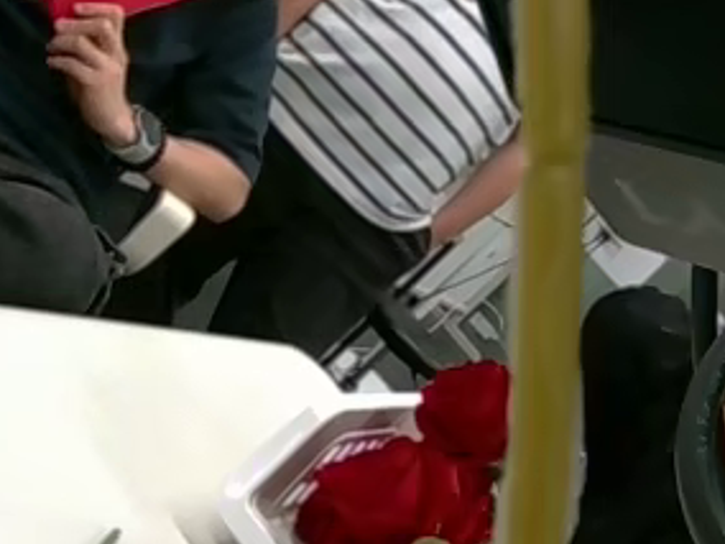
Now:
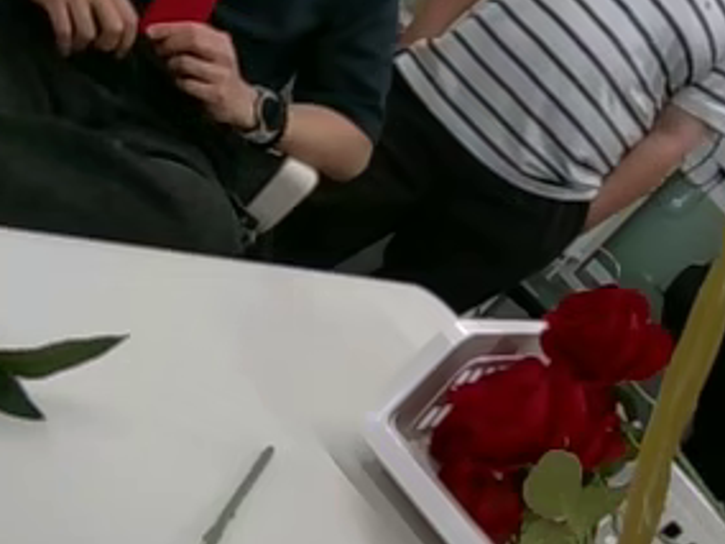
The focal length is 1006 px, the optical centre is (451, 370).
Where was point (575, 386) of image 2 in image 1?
[449, 466]
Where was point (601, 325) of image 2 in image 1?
[477, 402]
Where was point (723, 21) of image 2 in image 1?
hidden
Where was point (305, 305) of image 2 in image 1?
[166, 368]
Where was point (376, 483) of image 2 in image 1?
out of view
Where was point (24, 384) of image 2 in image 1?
out of view
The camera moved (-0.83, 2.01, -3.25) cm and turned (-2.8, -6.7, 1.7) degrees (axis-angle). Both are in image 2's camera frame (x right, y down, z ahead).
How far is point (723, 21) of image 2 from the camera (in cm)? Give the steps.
Match in image 1: hidden, so can't triangulate
Estimated depth ≈ 170.7 cm
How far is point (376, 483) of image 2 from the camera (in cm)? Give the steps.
Match in image 1: out of view, so can't triangulate
Estimated depth ≈ 70.8 cm
